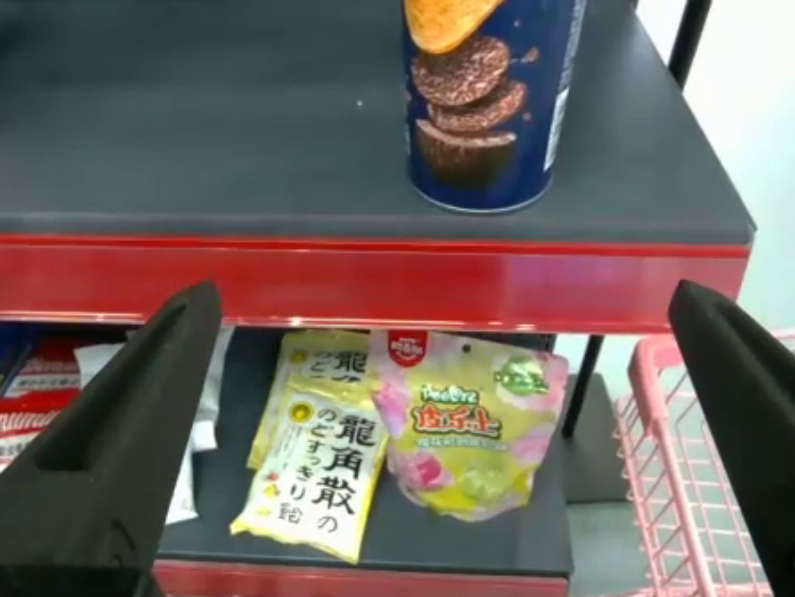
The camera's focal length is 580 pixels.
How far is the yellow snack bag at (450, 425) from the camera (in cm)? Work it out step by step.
Physical size ≈ 15.8 cm
Opposite edges: (379, 411), (548, 445)
Size in the image = sqrt((548 - 379)^2 + (445 - 411)^2) = 172 px
Distance from the camera = focal length * physical size / size in the image = 580 * 15.8 / 172 = 53.3 cm
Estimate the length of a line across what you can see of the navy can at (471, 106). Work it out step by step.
Physical size ≈ 6.3 cm
Opposite edges: (407, 106), (564, 106)
Size in the image = 564 - 407 = 157 px
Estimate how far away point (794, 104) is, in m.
1.964
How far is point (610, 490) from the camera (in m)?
1.118
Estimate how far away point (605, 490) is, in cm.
111.8
